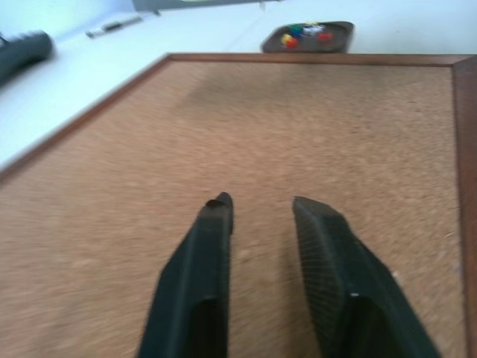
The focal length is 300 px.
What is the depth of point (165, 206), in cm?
15.3
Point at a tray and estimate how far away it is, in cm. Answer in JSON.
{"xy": [308, 40], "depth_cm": 30.0}
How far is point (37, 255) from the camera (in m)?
0.14
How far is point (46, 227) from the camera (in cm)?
15.6
